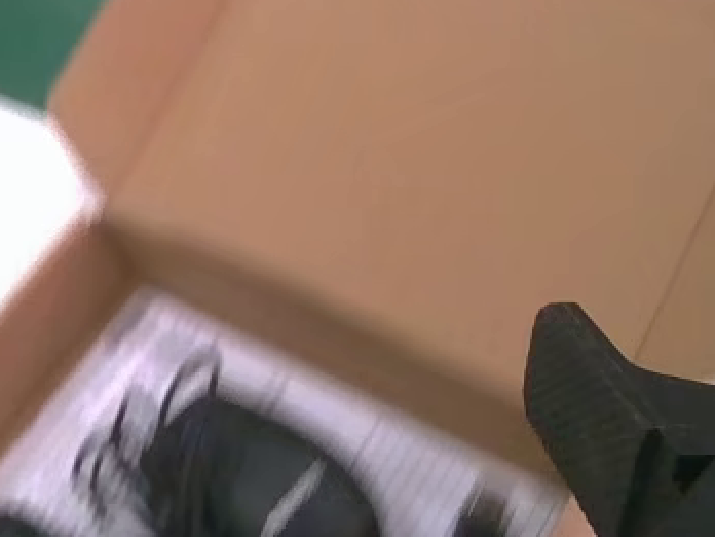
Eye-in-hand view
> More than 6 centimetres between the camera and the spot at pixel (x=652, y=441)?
yes
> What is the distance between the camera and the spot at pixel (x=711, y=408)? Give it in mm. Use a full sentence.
The depth of the spot at pixel (x=711, y=408) is 125 millimetres.
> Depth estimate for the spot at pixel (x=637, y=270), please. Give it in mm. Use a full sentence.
The estimated depth of the spot at pixel (x=637, y=270) from the camera is 294 millimetres.
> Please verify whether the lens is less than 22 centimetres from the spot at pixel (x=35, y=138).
no
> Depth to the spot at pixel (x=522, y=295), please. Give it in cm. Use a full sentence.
Measured from the camera, the spot at pixel (x=522, y=295) is 30.1 centimetres away.
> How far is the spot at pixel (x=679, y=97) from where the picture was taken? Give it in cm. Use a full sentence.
In this image, the depth of the spot at pixel (x=679, y=97) is roughly 31.3 centimetres.
